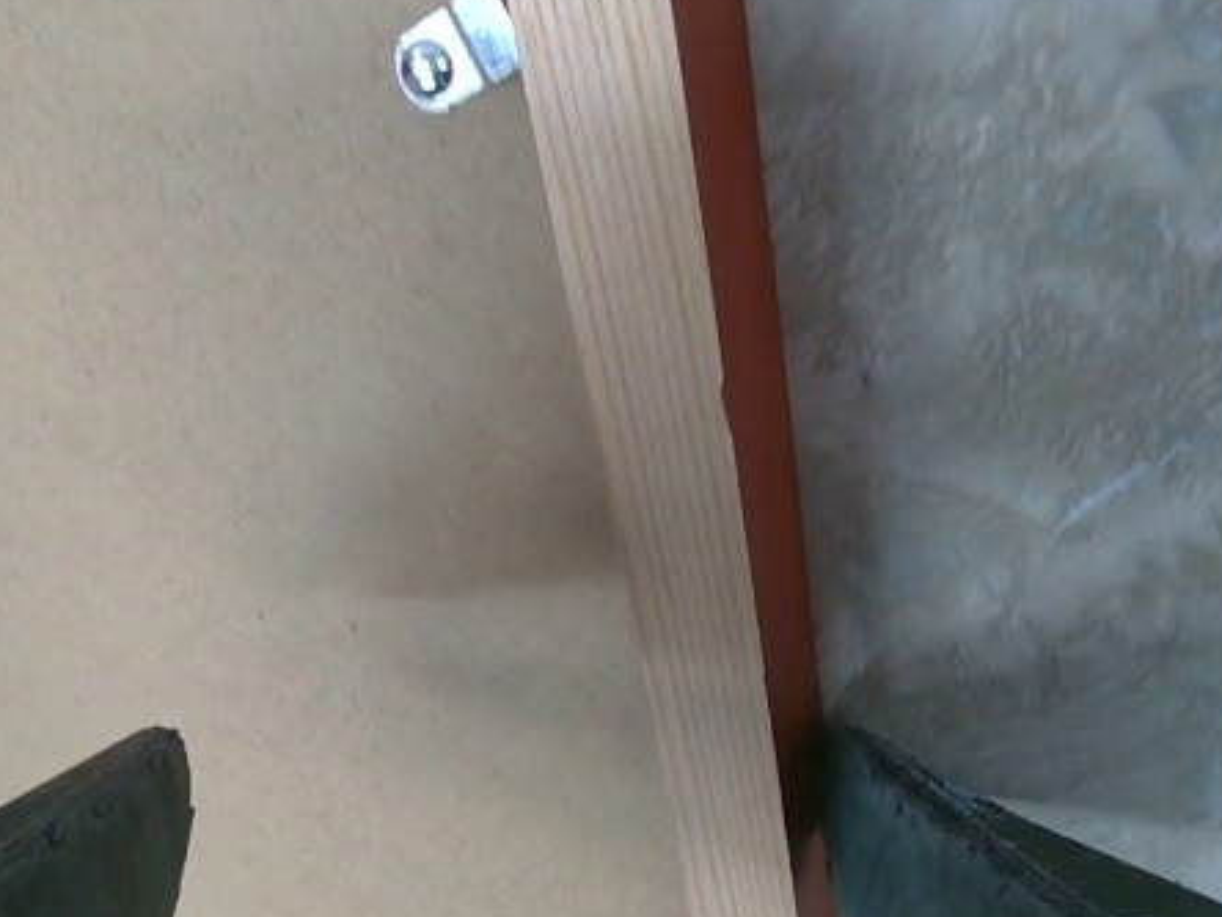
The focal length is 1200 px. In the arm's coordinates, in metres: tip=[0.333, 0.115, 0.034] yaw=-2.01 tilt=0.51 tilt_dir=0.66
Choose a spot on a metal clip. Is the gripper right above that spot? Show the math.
Metal clip: at (455, 50)
Going straight down, the gripper lands at: (554, 684)
Gap right in the image ≈ -0.011 m
Gap up in the image ≈ 0.080 m
Image right, in the arm's axes = (cos(yaw), sin(yaw)) = (cos(-2.01), sin(-2.01)) = (-0.425, -0.905)
Image up, in the arm's axes = (-sin(yaw), cos(yaw)) = (0.905, -0.425)
Move = gap right · image right + gap up · image up = -0.011 · (-0.425, -0.905) + 0.080 · (0.905, -0.425) = (0.077, -0.024) m
Target = tip + move = (0.333, 0.115) + (0.077, -0.024) = (0.410, 0.091) m
Length of the move = √(0.077² + (-0.024)²) = 0.081 m
Lined up (within 0.02 m)? 0.081 ≥ 0.02, so no
